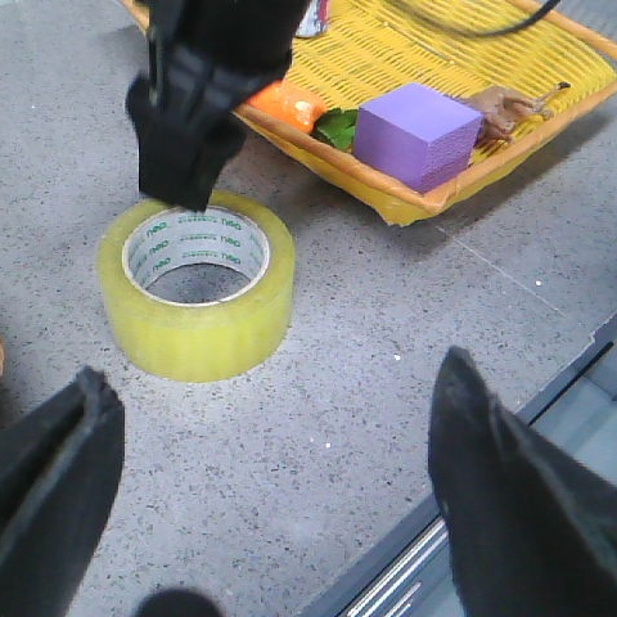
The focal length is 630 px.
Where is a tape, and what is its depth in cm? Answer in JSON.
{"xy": [207, 341], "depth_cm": 32.7}
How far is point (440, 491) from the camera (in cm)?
10.6
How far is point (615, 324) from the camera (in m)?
0.410
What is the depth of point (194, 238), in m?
0.399
